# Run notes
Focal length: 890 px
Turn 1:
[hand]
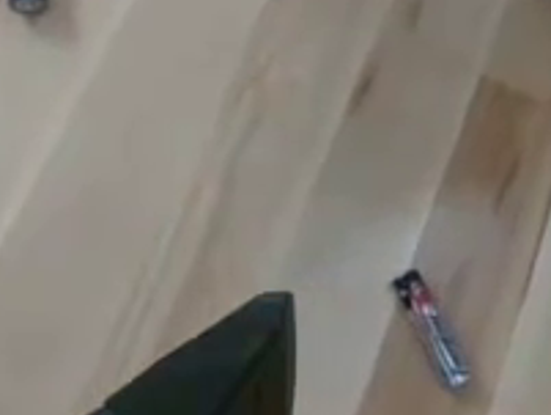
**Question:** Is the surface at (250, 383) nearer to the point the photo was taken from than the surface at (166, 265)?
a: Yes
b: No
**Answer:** a

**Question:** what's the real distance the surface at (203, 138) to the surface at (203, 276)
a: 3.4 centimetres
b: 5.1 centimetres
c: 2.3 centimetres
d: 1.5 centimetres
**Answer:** b

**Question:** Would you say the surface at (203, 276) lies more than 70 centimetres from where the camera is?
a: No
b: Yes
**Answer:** a

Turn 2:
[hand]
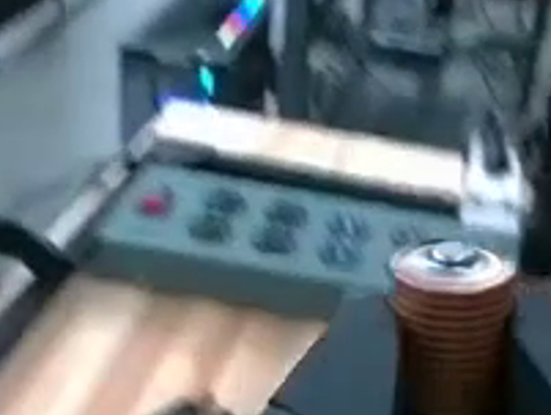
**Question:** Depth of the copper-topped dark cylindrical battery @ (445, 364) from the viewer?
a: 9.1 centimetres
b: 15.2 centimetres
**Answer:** a

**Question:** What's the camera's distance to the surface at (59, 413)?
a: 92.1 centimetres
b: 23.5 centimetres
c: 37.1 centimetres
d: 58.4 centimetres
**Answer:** d

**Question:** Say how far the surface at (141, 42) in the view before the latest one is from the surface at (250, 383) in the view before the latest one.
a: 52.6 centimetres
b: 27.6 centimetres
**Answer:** b

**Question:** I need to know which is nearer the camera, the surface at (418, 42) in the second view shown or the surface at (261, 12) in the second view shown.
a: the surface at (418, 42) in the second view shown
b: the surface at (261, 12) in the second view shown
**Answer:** b

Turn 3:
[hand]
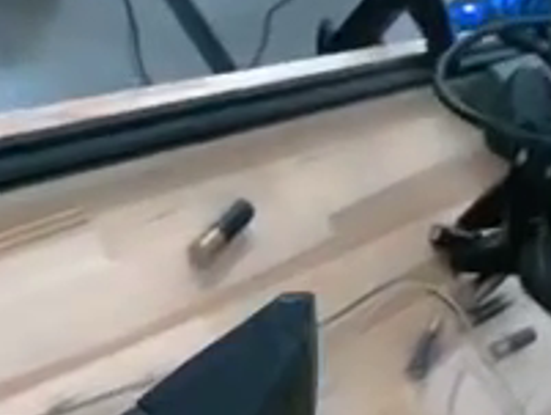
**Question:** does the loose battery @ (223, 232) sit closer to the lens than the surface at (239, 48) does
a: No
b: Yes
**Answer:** b

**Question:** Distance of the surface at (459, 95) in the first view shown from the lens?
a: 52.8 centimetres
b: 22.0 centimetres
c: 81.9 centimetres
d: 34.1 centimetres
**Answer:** d

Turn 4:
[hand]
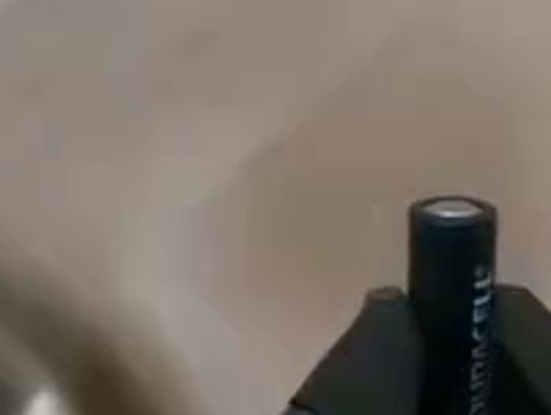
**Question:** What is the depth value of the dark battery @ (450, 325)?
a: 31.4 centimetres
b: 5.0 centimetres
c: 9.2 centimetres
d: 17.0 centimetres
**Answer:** c

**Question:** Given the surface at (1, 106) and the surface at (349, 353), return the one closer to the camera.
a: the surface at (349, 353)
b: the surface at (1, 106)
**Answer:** a

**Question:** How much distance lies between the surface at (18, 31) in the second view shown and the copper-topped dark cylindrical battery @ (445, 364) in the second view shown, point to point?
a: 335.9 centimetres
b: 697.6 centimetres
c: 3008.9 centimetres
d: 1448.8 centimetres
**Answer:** a

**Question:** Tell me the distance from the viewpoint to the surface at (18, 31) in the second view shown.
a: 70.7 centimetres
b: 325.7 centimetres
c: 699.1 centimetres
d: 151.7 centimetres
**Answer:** b

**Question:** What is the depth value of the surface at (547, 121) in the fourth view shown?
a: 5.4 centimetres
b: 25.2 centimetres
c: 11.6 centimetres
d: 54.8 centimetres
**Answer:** c

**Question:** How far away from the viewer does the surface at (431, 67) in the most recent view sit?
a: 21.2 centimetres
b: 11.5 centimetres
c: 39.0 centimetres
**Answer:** b

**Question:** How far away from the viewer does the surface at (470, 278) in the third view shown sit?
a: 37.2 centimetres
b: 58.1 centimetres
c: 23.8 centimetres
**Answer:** b

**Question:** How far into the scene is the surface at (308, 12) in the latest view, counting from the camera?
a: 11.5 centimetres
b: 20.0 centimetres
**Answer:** a

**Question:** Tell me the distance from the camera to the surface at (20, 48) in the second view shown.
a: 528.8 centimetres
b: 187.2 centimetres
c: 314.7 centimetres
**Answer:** c

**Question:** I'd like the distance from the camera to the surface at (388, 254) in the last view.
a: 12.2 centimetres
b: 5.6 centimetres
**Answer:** a

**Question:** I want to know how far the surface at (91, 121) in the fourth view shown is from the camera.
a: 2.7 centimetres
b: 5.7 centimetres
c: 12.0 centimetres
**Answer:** c

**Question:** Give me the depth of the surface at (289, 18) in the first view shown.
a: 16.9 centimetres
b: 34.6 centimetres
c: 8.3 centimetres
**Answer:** b

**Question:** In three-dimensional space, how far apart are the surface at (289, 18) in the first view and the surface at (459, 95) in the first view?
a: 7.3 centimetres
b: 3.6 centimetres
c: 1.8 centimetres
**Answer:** a

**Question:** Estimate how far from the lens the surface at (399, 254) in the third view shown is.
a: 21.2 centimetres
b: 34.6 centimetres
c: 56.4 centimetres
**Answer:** c

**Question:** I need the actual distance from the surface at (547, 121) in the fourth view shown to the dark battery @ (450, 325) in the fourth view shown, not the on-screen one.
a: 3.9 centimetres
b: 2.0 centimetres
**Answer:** a

